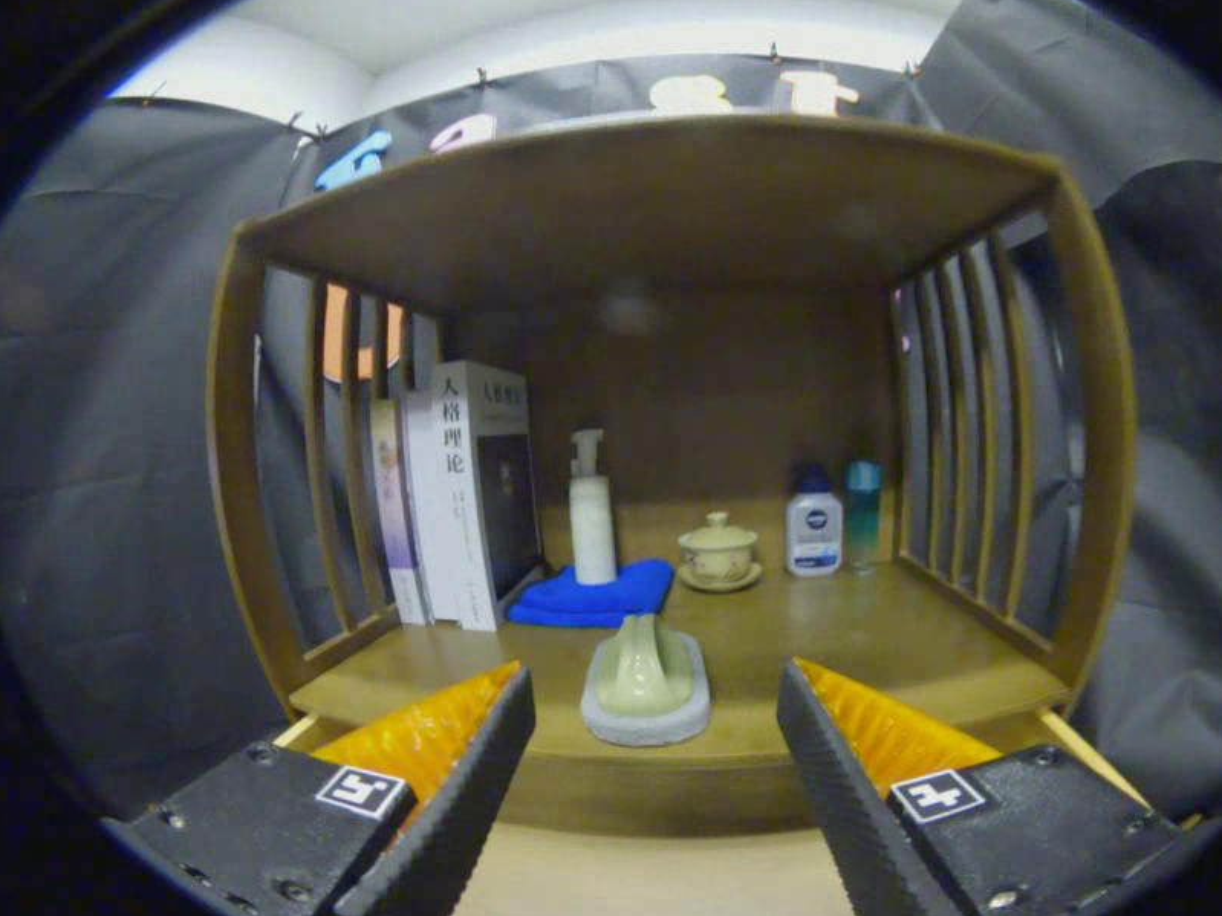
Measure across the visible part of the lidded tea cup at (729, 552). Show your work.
Real size ≈ 7.5 cm
Opposite edges: (681, 554), (756, 551)
Size in pixels = sqrt((756 - 681)^2 + (554 - 551)^2) = 75 px
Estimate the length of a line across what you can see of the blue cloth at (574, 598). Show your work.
Real size ≈ 14.8 cm
Opposite edges: (513, 604), (668, 590)
Size in pixels = sqrt((668 - 513)^2 + (604 - 590)^2) = 156 px
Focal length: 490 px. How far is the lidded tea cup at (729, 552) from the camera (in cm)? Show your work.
Depth = focal length * real size / size in pixels = 490 * 7.5 / 75 = 49.0 cm
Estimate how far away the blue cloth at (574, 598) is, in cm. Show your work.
Depth = focal length * real size / size in pixels = 490 * 14.8 / 156 = 46.5 cm
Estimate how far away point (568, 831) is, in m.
0.264
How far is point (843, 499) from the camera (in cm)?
53.1
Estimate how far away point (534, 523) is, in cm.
54.8
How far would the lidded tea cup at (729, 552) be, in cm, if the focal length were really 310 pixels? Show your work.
Depth = focal length * real size / size in pixels = 310 * 7.5 / 75 = 31.0 cm
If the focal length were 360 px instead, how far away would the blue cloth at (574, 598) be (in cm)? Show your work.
Depth = focal length * real size / size in pixels = 360 * 14.8 / 156 = 34.2 cm
